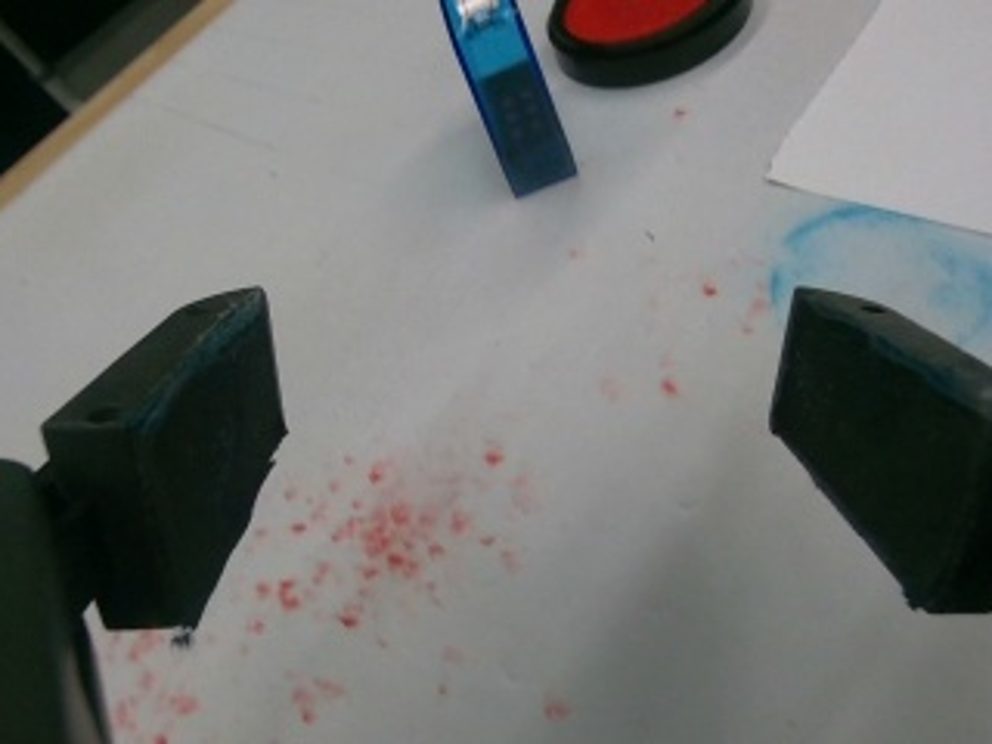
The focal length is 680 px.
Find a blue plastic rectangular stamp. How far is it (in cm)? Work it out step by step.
Position in the image: (522, 88)
Endpoints: (474, 101), (541, 76)
Size in pixels = √((541 - 474)² + (101 - 76)²) = 72 px
Actual size ≈ 1.9 cm
Distance = focal length · actual size / size in pixels = 680 · 1.9 / 72 = 17.9 cm
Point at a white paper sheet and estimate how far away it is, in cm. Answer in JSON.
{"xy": [956, 131], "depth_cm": 17.0}
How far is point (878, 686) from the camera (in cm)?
11.5
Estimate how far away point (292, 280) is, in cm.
23.1
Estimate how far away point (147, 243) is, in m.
0.278
